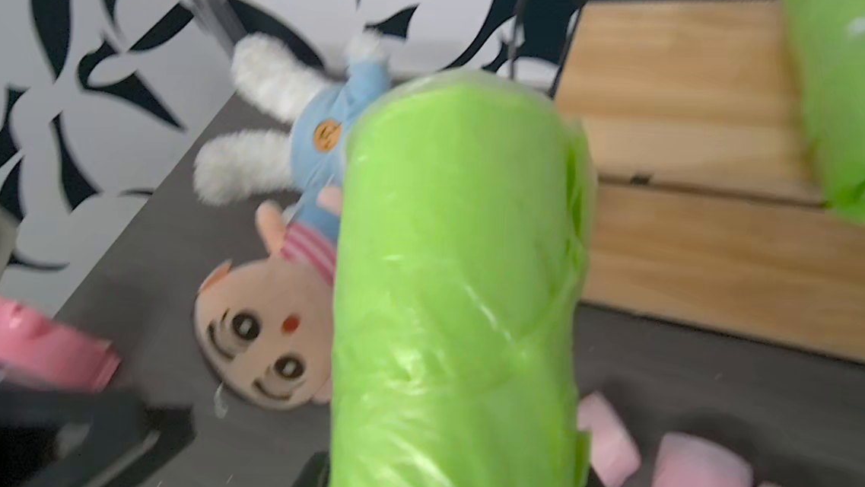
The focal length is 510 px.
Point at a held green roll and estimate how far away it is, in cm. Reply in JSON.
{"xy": [457, 239], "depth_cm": 8.1}
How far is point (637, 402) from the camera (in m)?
0.368
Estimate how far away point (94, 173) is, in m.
0.674
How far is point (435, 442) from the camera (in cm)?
7.2
